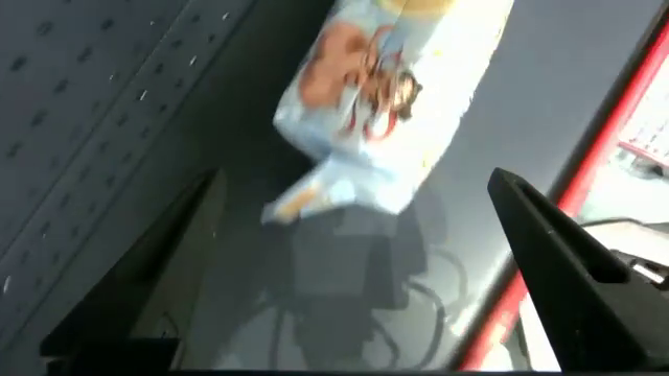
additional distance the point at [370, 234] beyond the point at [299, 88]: 75 millimeters
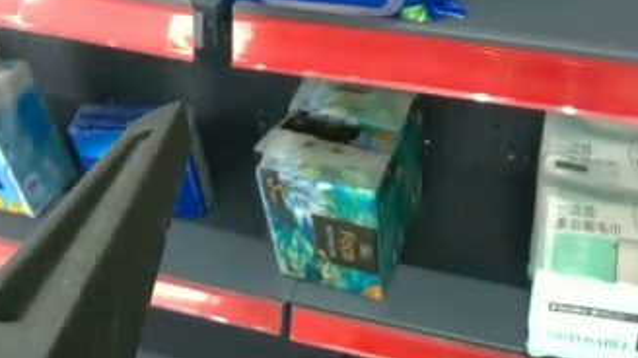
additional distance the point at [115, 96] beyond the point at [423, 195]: 157 millimeters
